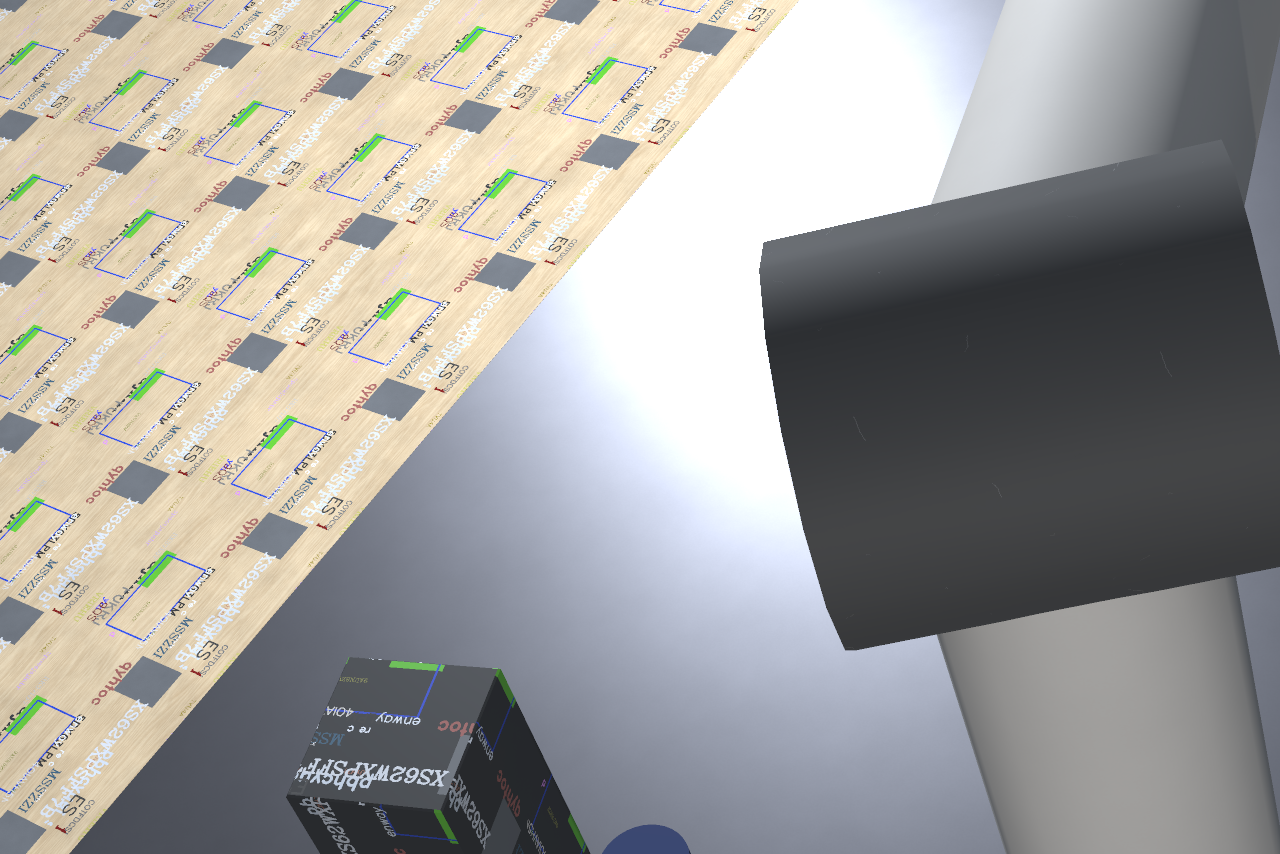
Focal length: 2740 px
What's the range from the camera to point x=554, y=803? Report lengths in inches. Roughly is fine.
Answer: 44 inches
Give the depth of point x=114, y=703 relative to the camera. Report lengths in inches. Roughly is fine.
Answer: 101 inches
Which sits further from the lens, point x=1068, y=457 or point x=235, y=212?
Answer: point x=235, y=212
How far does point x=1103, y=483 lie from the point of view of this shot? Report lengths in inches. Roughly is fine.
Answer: 24 inches
